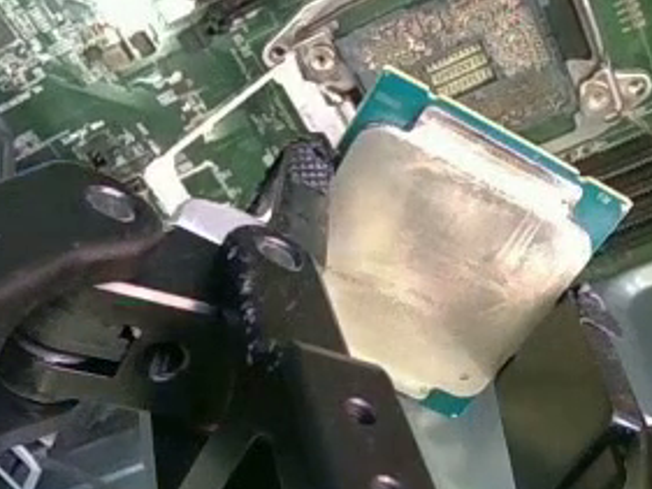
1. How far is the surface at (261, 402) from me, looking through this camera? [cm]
9.1 centimeters
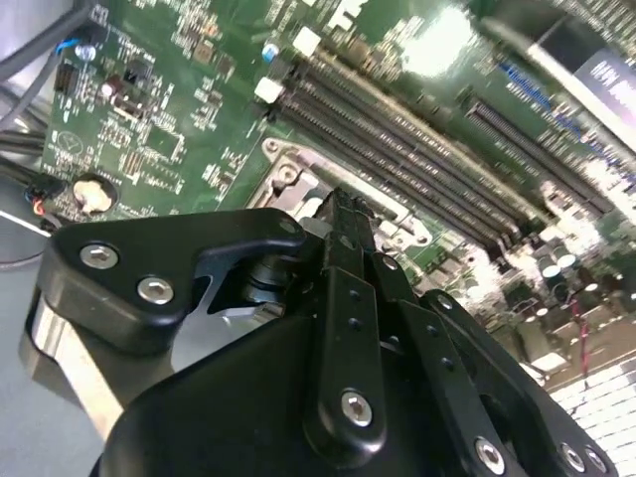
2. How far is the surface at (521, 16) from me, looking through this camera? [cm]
10.3 centimeters
